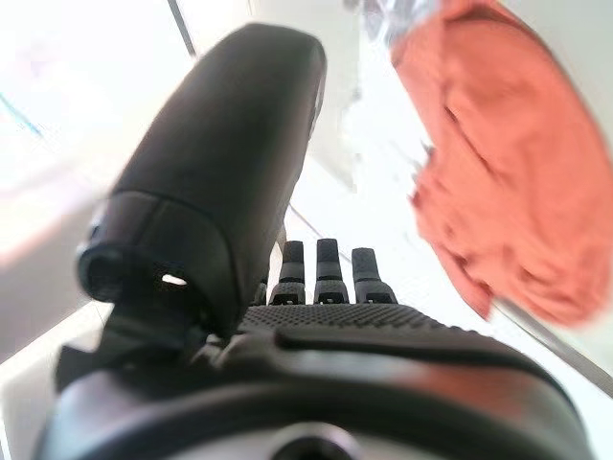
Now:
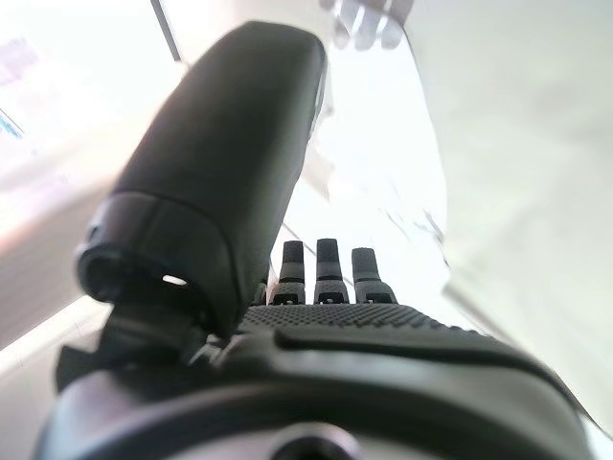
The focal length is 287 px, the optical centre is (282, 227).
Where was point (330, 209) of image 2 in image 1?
[354, 204]
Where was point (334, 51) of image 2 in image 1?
[364, 28]
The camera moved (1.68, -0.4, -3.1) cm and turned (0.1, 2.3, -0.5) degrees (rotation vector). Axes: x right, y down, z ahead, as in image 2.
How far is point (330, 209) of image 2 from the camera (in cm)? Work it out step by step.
Same point in image 1: (354, 204)
Lens distortion: small
Without the rotation = (354, 204) rotated by (-0.1, -2.3, 0.5) degrees = (342, 205)
Shift in x = 342 - 330 = 12 px
Pixels from centre = 342 - 282 = 60 px
Depth = (focal length * move right - pixels from centre * move ahead) / shift = (287 * 1.68 - 60 * (-3.1)) / 12 = (482.16 - (-186)) / 12 = 668.16 / 12 = 55.7 cm
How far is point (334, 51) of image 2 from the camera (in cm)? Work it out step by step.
Same point in image 1: (364, 28)
Lens distortion: small
Without the rotation = (364, 28) rotated by (-0.1, -2.3, 0.5) degrees = (353, 32)
Shift in x = 353 - 334 = 19 px
Pixels from centre = 353 - 282 = 71 px
Depth = (focal length * move right - pixels from centre * move ahead) / shift = (287 * 1.68 - 71 * (-3.1)) / 19 = (482.16 - (-220.1)) / 19 = 702.26 / 19 = 37.0 cm
